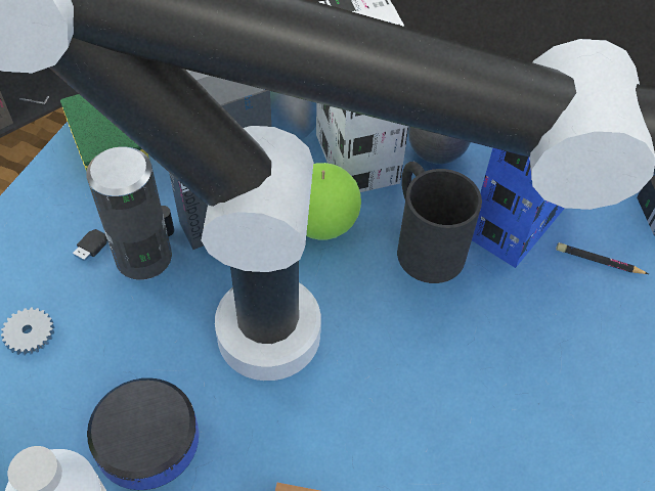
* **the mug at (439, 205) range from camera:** 0.78 meters.
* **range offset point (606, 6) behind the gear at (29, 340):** 0.46 meters.
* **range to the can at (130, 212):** 0.68 meters.
